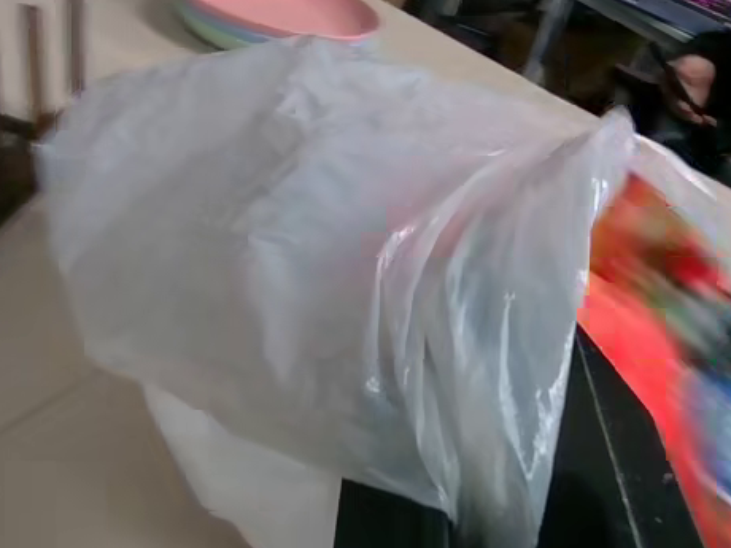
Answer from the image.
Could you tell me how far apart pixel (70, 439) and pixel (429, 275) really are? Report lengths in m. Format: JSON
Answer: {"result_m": 0.235}
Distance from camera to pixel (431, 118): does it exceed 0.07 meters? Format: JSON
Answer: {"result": true}
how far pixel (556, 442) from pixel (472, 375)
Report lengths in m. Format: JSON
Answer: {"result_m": 0.011}
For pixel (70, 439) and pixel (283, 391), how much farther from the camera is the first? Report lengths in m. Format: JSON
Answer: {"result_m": 0.186}
